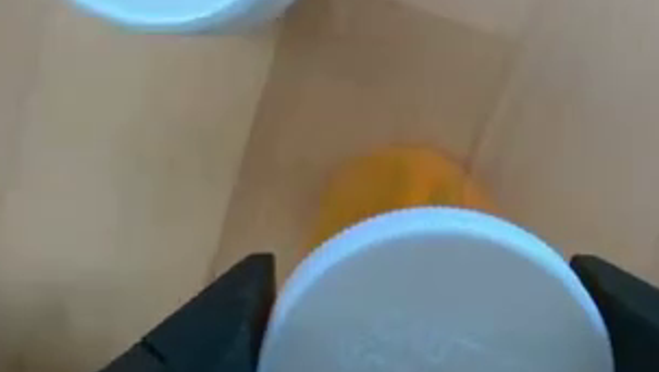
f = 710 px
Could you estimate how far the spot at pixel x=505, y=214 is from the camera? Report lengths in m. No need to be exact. 0.16 meters.
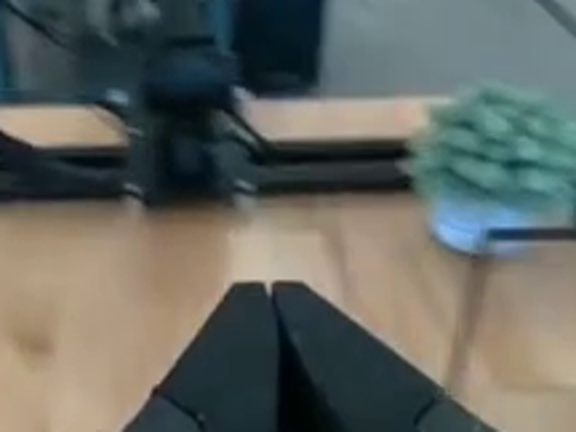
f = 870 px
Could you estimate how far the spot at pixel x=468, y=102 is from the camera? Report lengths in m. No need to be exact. 0.76 meters.
